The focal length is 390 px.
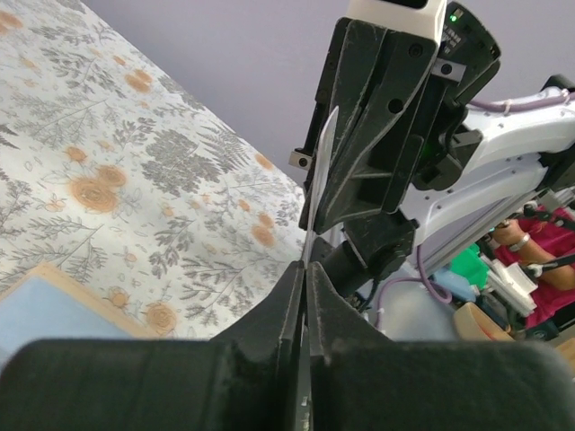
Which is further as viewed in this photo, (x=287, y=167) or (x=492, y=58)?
(x=287, y=167)

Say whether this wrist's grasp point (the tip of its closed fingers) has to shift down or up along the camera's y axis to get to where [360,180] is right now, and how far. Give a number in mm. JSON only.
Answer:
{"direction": "up", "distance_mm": 41}

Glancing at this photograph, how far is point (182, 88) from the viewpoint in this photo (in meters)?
0.703

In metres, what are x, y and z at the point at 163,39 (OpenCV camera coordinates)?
(-0.226, -0.326, 0.727)

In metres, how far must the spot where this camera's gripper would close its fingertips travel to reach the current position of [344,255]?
0.357

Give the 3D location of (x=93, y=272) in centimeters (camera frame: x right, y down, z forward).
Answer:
(-15.9, 4.7, 32.6)

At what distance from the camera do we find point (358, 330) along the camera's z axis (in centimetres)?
8.0

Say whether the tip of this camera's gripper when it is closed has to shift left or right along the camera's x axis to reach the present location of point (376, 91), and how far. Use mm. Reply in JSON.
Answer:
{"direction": "right", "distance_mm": 41}

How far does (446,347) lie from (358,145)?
0.171 meters

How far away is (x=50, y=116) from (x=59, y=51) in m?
0.157

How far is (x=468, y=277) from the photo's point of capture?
984 mm

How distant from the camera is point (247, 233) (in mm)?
518

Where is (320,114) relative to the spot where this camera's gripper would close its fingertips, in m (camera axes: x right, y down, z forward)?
(0.014, -0.086, 0.103)

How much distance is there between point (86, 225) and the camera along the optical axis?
0.355 meters

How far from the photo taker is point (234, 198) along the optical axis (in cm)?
55.4

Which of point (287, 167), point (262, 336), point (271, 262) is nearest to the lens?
point (262, 336)

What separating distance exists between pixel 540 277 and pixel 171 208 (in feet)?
4.688

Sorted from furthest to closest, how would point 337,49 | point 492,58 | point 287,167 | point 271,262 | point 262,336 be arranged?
point 287,167, point 271,262, point 492,58, point 337,49, point 262,336

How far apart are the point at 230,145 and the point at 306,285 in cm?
57.9

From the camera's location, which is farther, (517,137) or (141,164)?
(141,164)

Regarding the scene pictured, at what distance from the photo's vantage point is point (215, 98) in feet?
2.486

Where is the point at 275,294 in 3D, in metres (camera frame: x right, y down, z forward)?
(-0.003, 0.022, 0.106)

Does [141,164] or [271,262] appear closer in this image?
[141,164]

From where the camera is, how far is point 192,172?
53.1 centimetres

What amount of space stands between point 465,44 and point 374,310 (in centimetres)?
42.2

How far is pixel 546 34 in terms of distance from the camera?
2.009 ft

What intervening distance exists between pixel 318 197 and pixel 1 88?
0.395 metres
